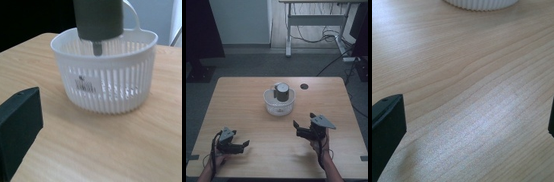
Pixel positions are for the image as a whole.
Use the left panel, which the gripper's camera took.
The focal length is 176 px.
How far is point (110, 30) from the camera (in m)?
0.21
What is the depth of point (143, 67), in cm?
23.7
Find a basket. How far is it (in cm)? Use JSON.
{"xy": [109, 73], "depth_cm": 22.5}
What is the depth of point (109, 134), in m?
0.24
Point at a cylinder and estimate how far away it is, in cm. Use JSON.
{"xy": [98, 10], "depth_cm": 19.2}
